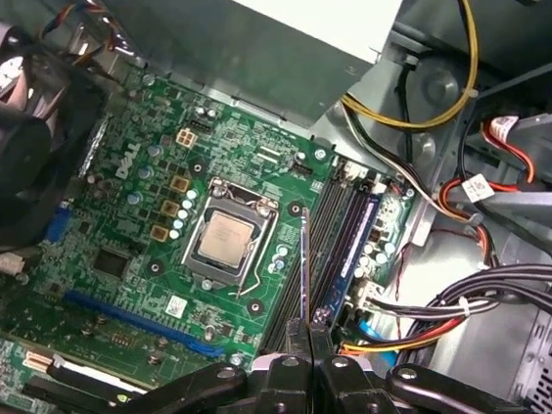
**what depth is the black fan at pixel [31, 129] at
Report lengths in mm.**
The depth is 166 mm.

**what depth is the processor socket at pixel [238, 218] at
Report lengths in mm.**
The depth is 272 mm.

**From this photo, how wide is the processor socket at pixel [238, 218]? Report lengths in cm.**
Just about 5.1 cm.

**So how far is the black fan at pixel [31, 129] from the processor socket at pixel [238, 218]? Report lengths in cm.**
approx 13.9 cm

